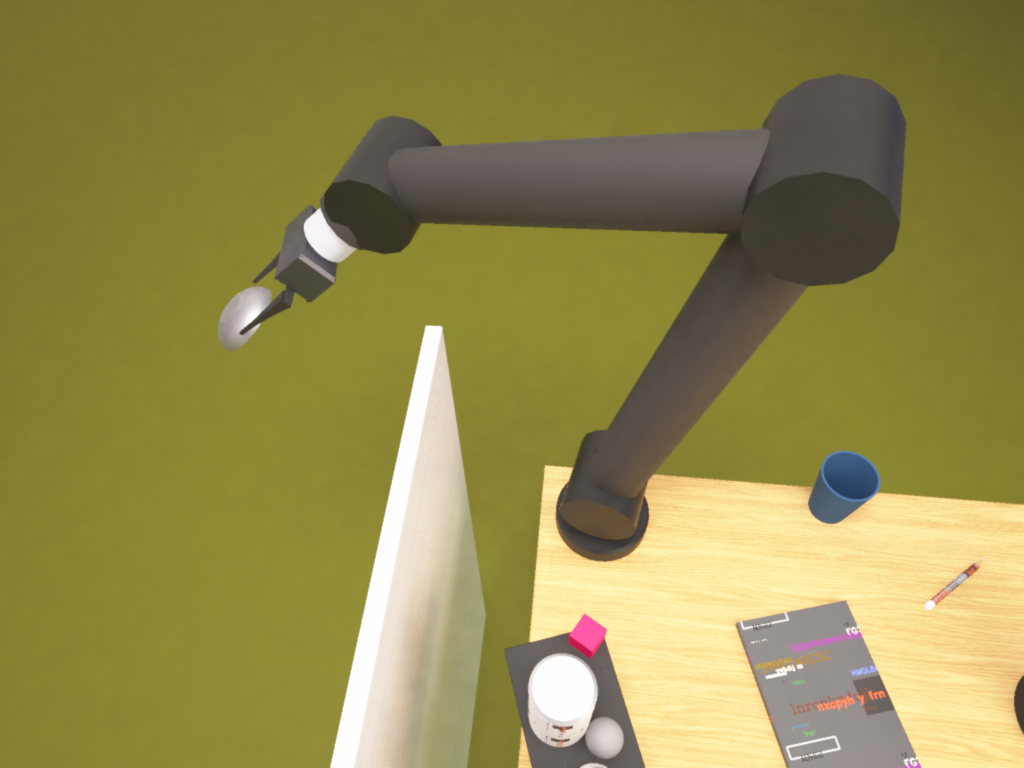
In camera coordinates, the cup at (845, 481) has a depth of 110.3 centimetres.
The straight-line distance between the cup at (845, 481) and the bowl at (241, 316) is 87.2 centimetres.
Between the point at (504, 221) and the point at (775, 42), the nearer to the camera turns out to be the point at (504, 221).
The camera sees the bowl at (241, 316) at a depth of 93.5 centimetres.
Seen from the camera, the point at (837, 503) lies at a depth of 104.1 centimetres.
Between the ball at (604, 737) and the point at (585, 453), the one that lies farther from the camera is the point at (585, 453).
